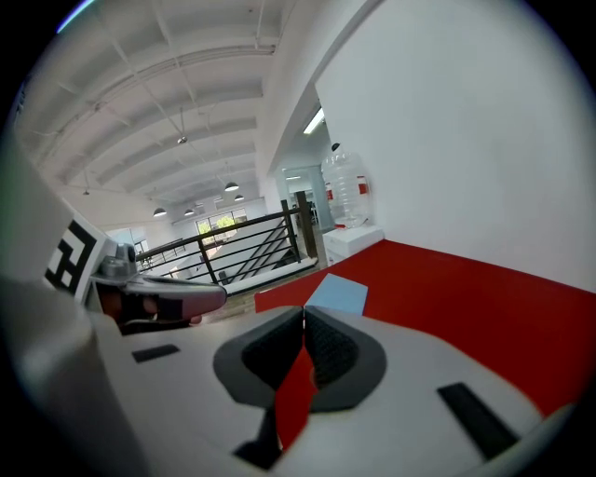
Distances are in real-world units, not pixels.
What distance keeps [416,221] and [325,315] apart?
29.59 inches

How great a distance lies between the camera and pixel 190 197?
5379 mm

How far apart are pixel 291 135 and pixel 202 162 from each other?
14.971 ft

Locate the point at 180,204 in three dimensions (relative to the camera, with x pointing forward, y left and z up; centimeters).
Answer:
(529.6, 554.1, 155.4)

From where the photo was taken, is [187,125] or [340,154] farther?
[187,125]

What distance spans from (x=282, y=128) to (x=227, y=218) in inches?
192.32

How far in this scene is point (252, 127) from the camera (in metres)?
3.531

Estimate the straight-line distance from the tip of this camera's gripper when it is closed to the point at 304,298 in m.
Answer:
0.411

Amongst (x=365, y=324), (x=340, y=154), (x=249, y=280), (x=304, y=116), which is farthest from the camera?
(x=249, y=280)

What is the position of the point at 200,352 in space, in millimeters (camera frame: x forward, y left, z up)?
(41, 41, -47)

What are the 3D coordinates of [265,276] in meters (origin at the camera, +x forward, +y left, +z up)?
(2.409, 0.595, -0.681)

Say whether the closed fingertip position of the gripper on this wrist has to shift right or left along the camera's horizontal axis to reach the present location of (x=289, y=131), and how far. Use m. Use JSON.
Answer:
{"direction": "left", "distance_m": 0.145}

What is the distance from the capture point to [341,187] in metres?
0.754

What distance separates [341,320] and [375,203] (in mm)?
875

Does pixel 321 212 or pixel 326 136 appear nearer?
pixel 326 136

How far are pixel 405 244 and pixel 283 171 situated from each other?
176.02 inches

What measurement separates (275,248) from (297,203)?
1471 mm

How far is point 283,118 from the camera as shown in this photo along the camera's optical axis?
164.6cm

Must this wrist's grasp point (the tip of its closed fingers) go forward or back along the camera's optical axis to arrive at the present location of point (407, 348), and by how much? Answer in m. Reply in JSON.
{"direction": "back", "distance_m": 0.065}

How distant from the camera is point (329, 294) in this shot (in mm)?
400

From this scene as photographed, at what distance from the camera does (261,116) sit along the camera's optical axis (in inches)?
108.13

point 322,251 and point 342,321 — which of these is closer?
point 342,321

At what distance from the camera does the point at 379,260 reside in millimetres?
591

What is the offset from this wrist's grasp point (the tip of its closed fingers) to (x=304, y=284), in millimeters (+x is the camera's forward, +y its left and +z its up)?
(469, -27, -145)

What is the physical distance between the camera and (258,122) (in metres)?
3.191

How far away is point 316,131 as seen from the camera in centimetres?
357.7

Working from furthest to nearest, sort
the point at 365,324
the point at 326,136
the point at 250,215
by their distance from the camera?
1. the point at 250,215
2. the point at 326,136
3. the point at 365,324
